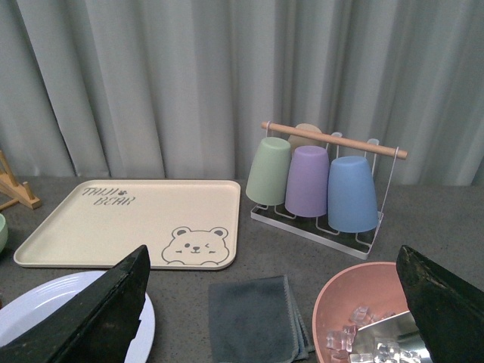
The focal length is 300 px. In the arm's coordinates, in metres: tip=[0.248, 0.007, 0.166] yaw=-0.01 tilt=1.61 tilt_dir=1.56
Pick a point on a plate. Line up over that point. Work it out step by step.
Plate: at (31, 308)
Going straight down, the gripper lands: below the picture
Offset right in the picture ~ -0.303 m
Offset up in the picture ~ 0.199 m
Picture right, in the arm's axes = (cos(yaw), sin(yaw)) = (cos(-0.01), sin(-0.01)) = (1.000, -0.010)
Picture up, in the arm's axes = (-sin(yaw), cos(yaw)) = (0.010, 1.000)
Move = offset right * picture right + offset up * picture up = -0.303 * (1.000, -0.010) + 0.199 * (0.010, 1.000) = (-0.301, 0.202) m
Target = tip + move = (0.248, 0.007) + (-0.301, 0.202) = (-0.053, 0.209) m
Length of the move = sqrt((-0.301)**2 + 0.202**2) = 0.362 m
Lined up to begin with (within 0.02 m)? 0.362 >= 0.02, so no
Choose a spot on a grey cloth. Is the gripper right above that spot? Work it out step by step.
Grey cloth: at (258, 327)
Going straight down, the gripper lands: below the picture
Offset right in the picture ~ 0.003 m
Offset up in the picture ~ 0.182 m
Picture right, in the arm's axes = (cos(yaw), sin(yaw)) = (cos(-0.01), sin(-0.01)) = (1.000, -0.010)
Picture up, in the arm's axes = (-sin(yaw), cos(yaw)) = (0.010, 1.000)
Move = offset right * picture right + offset up * picture up = 0.003 * (1.000, -0.010) + 0.182 * (0.010, 1.000) = (0.005, 0.182) m
Target = tip + move = (0.248, 0.007) + (0.005, 0.182) = (0.253, 0.189) m
Length of the move = sqrt(0.005**2 + 0.182**2) = 0.182 m
Lined up (within 0.02 m)? 0.182 >= 0.02, so no
